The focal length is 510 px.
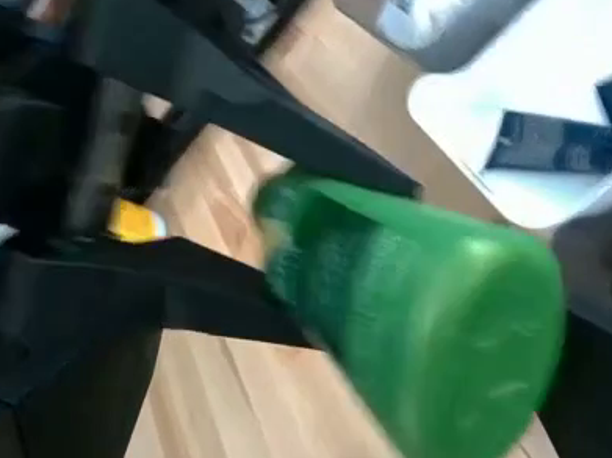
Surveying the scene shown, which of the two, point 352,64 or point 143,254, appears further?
point 352,64

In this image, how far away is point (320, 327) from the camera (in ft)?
0.316

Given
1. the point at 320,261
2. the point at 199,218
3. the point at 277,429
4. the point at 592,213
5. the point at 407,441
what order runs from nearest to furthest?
the point at 407,441
the point at 320,261
the point at 592,213
the point at 277,429
the point at 199,218

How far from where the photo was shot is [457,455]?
75 millimetres

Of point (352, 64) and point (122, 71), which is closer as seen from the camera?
point (122, 71)

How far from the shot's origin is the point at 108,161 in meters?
0.136

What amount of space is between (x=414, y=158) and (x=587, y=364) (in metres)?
0.354

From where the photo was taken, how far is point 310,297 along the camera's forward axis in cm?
10.1

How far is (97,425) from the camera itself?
78 millimetres

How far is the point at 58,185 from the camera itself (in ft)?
0.433

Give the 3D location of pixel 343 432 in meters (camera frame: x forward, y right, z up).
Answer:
(0.390, 0.028, -0.153)

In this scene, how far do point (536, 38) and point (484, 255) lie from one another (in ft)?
1.102

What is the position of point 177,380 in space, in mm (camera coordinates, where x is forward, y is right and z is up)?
(529, -134, -157)

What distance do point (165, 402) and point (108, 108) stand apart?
46.1 centimetres

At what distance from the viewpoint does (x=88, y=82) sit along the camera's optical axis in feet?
0.413

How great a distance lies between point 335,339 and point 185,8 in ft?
0.263

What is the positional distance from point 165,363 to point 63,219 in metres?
0.448

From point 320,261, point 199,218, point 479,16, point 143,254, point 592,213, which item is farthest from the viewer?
point 199,218

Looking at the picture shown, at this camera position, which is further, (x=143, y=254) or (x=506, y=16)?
(x=506, y=16)

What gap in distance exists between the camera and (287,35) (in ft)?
1.932

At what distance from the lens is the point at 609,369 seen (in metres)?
0.077

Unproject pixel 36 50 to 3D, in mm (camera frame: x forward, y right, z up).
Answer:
(118, -64, 42)

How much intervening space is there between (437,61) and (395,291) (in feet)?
1.050
